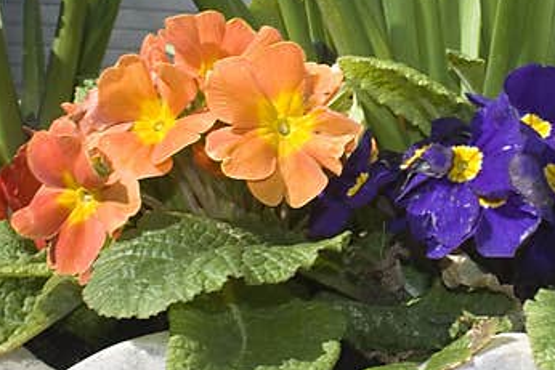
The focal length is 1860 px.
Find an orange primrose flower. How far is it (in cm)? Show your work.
Position in the image: (278, 124)
Edges: (247, 56), (311, 197)
Span in the image = sqrt((311 - 247)**2 + (197 - 56)**2) = 155 px
Physical span ~ 4.9 cm
Depth = focal length * physical span / span in the image = 1860 * 4.9 / 155 = 58.8 cm
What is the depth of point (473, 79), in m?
0.65
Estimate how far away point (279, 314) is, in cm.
58.0
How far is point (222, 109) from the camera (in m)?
0.59
